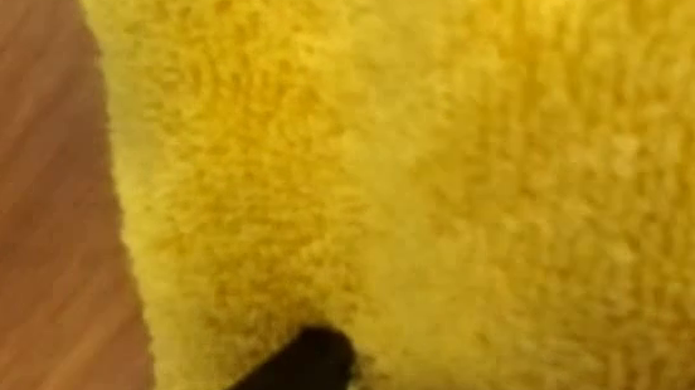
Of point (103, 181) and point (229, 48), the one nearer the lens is point (229, 48).
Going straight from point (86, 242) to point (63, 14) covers 1.5 inches.
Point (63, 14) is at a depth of 5.7 inches.
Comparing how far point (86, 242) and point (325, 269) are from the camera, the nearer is point (325, 269).
